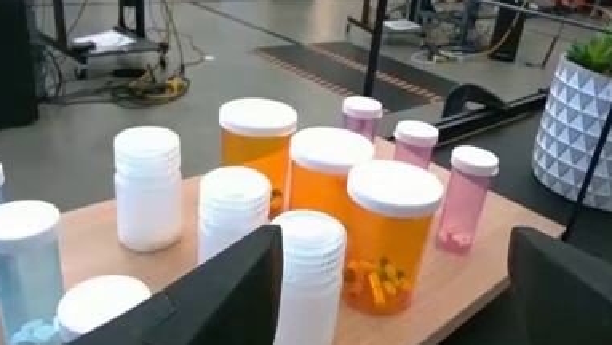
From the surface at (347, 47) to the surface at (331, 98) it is 73 centimeters.
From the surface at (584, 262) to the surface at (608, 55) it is 45 centimeters.
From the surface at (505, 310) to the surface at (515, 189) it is 15 centimeters.
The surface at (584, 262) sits 8 centimeters from the camera.
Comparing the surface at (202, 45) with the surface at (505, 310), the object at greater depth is the surface at (202, 45).
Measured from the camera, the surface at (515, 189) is 42 centimeters away.
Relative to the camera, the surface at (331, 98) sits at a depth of 250 centimeters.
